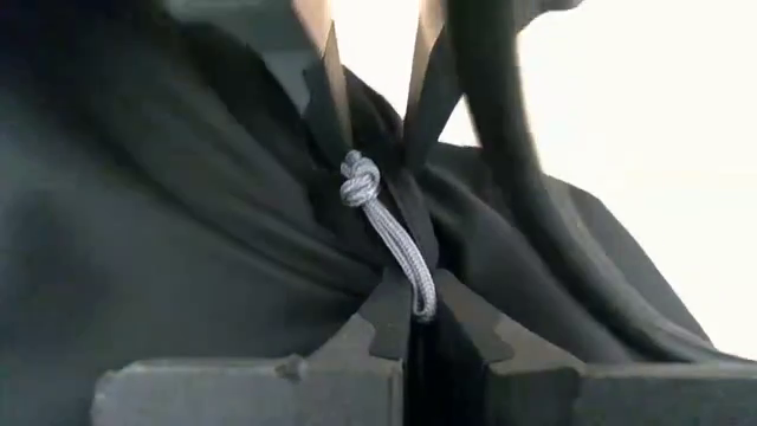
Q: For a straight-on approach to the knot located at (361,188), what lateral and vertical repositioning does the gripper need first (centimeters)? Leave out the unit. Count right and down as positive.
A: -1.6, -2.2
Q: how far do I still have to push forward to be even with the knot located at (361,188)
(in centimeters) Leave out the unit.
A: 1.5
